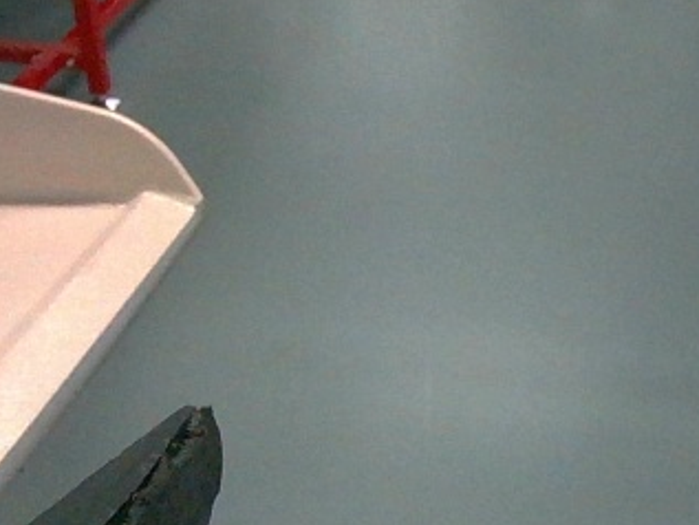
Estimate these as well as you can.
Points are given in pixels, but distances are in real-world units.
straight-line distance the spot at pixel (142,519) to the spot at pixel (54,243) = 23.7 centimetres.
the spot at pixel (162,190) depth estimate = 31.7 centimetres.
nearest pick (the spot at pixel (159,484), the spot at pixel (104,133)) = The spot at pixel (159,484).
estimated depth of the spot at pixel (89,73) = 231.5 centimetres.
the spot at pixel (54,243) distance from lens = 31.1 centimetres.
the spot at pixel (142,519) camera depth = 8.9 centimetres.
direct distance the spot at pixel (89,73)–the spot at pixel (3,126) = 210.4 centimetres.
